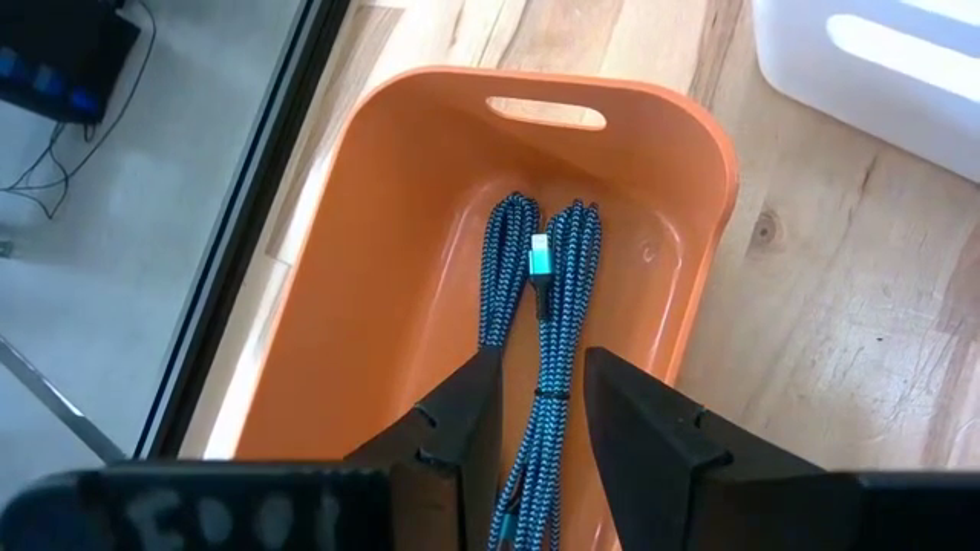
- Would a small pan to the right move the white bin near (873, 60) closer to the edge of the picture?
a) no
b) yes
- a
- Which side edge, left or right, would the white bin near (873, 60) leave the frame through if it took the shortest horizontal path out?
a) right
b) left
- a
